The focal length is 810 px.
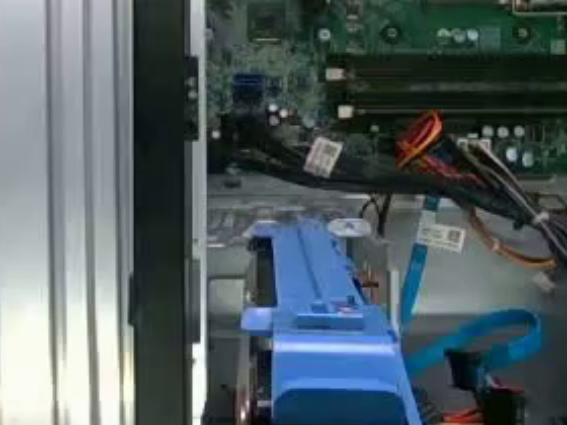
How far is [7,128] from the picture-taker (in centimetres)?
46.3

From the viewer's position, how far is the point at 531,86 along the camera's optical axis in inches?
17.63

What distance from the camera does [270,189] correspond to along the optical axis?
1.512ft

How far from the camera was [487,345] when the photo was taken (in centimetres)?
31.2

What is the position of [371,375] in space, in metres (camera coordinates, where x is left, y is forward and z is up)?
(-0.012, 0.118, -0.023)

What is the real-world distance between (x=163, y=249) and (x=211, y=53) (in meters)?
0.179

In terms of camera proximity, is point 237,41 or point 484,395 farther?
point 237,41

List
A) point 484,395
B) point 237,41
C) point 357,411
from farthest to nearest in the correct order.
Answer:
point 237,41
point 484,395
point 357,411

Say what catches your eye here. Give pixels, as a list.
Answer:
- blue flat cable (464, 336)

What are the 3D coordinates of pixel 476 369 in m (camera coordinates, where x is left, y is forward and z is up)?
(-0.068, 0.294, -0.055)

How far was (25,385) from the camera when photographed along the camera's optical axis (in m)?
0.479

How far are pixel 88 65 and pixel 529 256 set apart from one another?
11.05 inches

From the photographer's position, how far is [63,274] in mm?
475

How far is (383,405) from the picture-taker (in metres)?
0.117

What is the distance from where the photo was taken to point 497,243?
459 mm

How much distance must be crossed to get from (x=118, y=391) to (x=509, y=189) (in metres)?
0.253

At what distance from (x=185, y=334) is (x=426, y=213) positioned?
0.531 feet

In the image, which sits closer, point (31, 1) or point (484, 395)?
point (484, 395)
